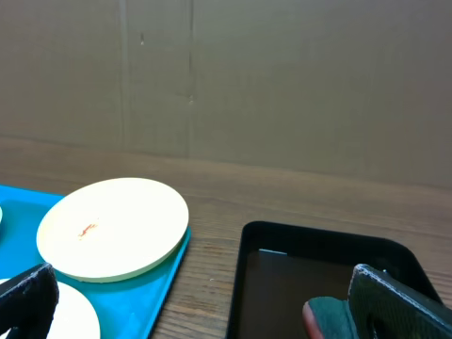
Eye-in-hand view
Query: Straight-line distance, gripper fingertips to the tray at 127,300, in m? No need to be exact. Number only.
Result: 0.25
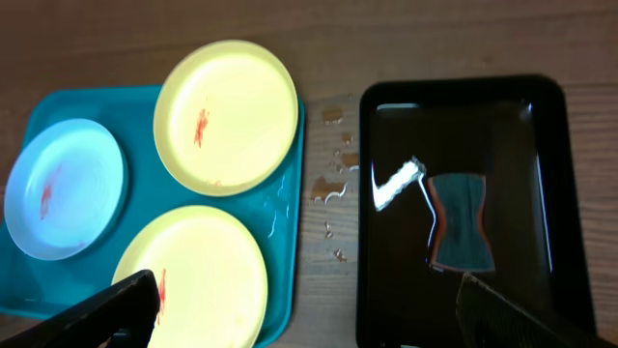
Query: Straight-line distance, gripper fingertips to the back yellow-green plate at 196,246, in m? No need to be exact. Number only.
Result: 0.30
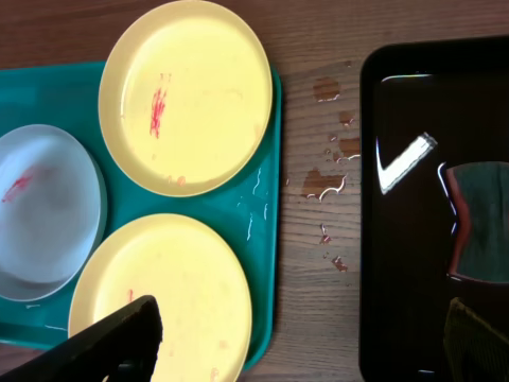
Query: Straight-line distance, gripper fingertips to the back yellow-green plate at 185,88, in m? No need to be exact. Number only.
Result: 0.31
